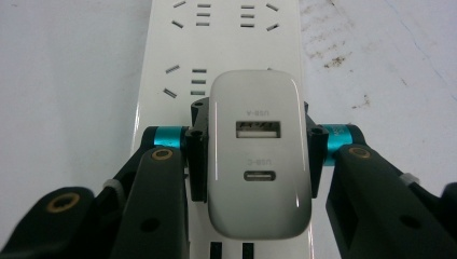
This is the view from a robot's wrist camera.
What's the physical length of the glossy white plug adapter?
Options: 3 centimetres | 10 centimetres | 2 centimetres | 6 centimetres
6 centimetres
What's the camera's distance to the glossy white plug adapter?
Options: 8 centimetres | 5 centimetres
8 centimetres
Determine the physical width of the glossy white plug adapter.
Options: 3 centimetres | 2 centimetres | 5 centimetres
3 centimetres
